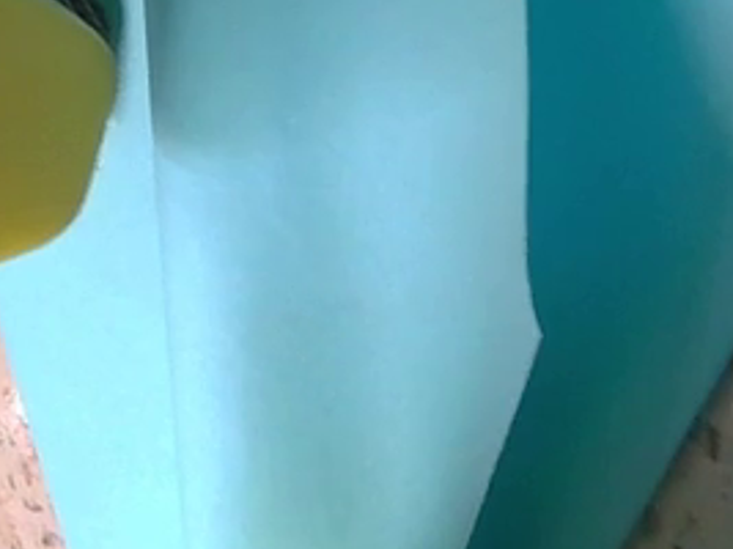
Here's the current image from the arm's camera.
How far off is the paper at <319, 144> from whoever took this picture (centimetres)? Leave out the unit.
8.4
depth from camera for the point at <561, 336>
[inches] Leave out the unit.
3.0
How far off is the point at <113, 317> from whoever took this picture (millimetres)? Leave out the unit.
115
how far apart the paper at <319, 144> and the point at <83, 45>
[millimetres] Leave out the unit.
19
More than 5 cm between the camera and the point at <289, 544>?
yes
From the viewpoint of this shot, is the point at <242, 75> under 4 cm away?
no
